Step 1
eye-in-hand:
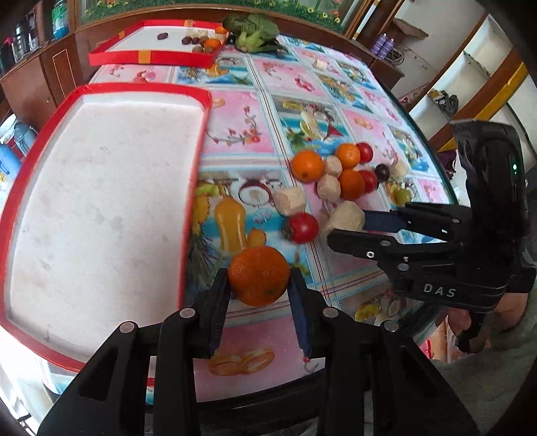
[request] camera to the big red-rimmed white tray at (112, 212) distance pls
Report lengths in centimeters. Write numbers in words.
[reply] Fifteen centimetres.
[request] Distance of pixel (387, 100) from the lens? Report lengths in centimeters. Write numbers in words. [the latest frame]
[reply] Forty-six centimetres.
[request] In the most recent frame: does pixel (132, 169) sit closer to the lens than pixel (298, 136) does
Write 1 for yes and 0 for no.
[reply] 1
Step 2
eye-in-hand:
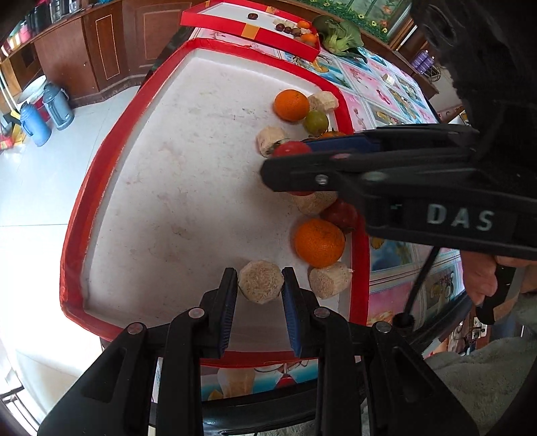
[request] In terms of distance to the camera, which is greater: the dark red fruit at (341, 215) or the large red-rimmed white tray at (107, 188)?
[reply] The dark red fruit.
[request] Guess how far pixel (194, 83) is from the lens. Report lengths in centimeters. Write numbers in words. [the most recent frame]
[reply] Eighteen centimetres.
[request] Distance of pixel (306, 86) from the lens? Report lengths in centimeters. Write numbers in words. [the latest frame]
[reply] Twenty-three centimetres.
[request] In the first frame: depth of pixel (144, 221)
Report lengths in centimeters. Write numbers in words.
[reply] Sixteen centimetres.
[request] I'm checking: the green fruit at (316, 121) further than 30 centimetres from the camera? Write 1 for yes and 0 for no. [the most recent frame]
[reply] 0
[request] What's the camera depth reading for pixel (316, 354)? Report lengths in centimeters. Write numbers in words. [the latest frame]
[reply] Six centimetres.
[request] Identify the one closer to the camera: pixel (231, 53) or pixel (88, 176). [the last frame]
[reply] Pixel (88, 176).
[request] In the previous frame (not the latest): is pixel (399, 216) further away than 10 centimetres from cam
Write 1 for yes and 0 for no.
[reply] 1
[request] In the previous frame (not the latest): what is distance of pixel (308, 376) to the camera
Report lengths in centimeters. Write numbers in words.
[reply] Fourteen centimetres.
